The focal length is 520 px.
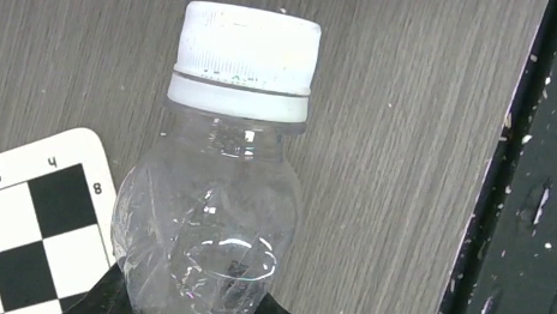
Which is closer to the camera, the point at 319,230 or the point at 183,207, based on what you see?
the point at 183,207

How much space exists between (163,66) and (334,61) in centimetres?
9.5

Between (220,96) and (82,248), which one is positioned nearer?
(220,96)

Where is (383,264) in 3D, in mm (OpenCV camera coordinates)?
(55, 58, 289)

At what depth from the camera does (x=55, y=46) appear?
297 millimetres

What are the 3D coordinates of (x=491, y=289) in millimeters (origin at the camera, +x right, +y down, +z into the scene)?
(110, 70, 287)

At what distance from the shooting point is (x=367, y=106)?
294 millimetres

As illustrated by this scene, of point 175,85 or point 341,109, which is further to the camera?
point 341,109

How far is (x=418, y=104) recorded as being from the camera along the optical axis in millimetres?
294

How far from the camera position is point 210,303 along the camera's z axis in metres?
0.096

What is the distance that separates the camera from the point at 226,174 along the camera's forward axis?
10.5cm

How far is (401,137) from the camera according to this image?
29.3 centimetres

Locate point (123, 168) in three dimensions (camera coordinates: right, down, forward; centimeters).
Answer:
(-9.0, 0.6, 29.2)

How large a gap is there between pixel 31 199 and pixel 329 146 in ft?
0.578

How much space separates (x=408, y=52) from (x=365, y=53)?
0.022m

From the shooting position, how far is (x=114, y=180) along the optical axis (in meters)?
0.292

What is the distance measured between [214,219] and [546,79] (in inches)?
9.76

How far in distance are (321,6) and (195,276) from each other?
0.229m

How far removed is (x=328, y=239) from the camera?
0.951ft

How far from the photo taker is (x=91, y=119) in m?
0.294
